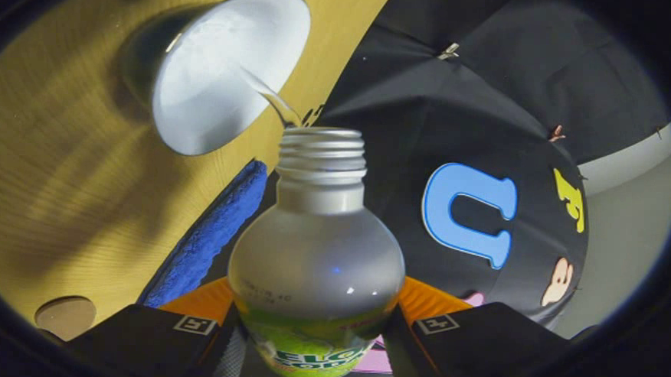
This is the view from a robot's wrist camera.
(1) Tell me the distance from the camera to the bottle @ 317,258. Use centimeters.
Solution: 7.3
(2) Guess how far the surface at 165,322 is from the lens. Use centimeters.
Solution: 5.9
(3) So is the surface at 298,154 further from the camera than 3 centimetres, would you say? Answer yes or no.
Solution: yes
